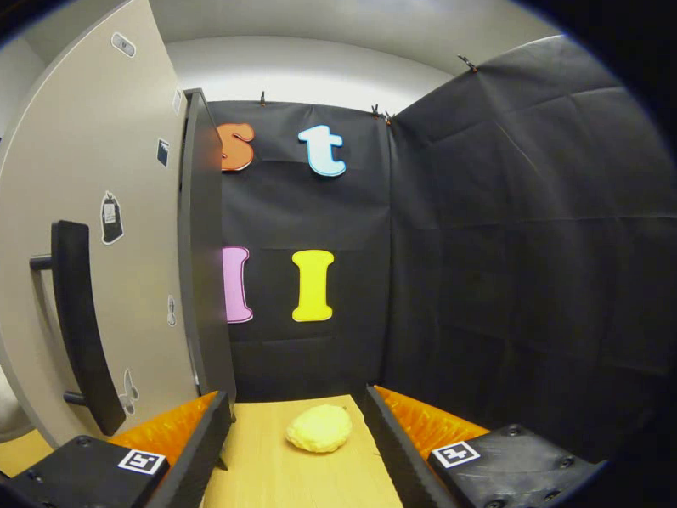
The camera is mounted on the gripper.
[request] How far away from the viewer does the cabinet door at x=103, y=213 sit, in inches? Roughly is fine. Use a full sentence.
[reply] The cabinet door at x=103, y=213 has a depth from the camera of 6 inches.
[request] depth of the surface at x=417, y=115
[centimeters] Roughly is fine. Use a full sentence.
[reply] The camera sees the surface at x=417, y=115 at a depth of 84 centimeters.
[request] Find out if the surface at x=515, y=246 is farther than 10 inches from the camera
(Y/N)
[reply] Y
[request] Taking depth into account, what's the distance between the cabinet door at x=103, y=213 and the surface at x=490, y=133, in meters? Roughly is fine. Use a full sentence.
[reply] A string stretched from the cabinet door at x=103, y=213 to the surface at x=490, y=133 would measure 0.80 meters.
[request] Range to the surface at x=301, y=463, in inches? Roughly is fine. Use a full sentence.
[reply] The surface at x=301, y=463 lies at roughly 16 inches from the camera.
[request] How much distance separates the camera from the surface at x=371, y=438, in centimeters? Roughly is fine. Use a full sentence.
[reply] In this image, the depth of the surface at x=371, y=438 is roughly 50 centimeters.
